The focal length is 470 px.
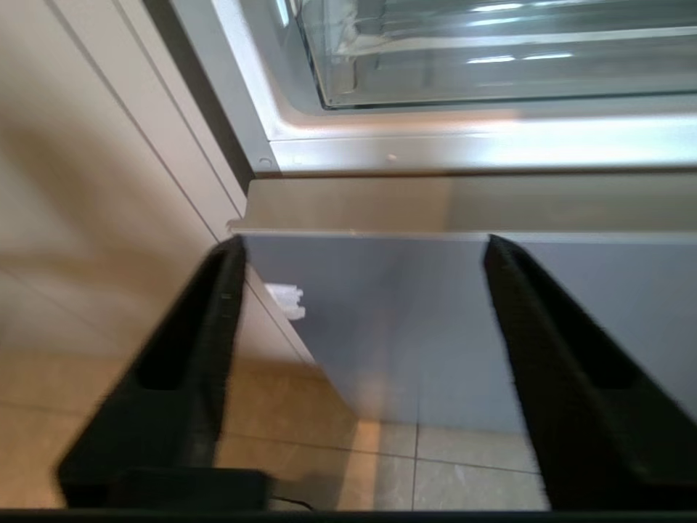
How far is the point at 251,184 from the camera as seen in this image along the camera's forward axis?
0.424m

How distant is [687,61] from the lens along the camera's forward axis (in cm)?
33.5

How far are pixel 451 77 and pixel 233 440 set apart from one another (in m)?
0.966

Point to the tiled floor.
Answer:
(465,471)

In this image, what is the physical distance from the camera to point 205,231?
1.792 feet

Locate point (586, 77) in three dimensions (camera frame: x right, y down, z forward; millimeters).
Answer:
(172, -134, 344)

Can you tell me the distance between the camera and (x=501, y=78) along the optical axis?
35.3cm

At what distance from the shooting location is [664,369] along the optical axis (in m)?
0.558

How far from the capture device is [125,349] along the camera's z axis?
104.2 cm

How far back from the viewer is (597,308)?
0.437m

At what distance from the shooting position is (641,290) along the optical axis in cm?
40.1

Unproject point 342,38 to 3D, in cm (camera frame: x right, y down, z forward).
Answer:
(-0.5, -16.4, 34.3)
